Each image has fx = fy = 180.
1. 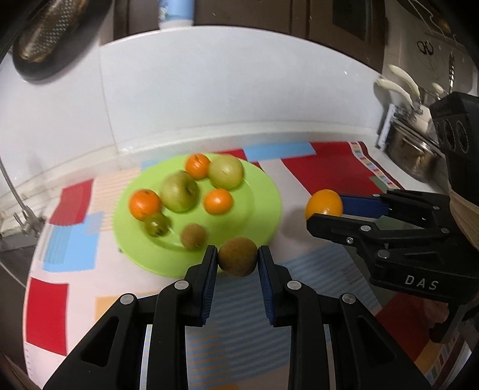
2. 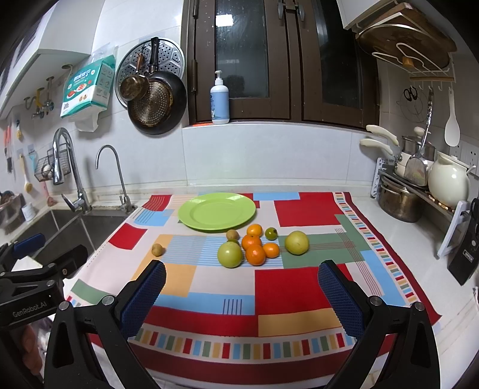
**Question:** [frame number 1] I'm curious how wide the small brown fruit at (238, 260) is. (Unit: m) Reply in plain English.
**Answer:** Best guess: 0.026 metres.

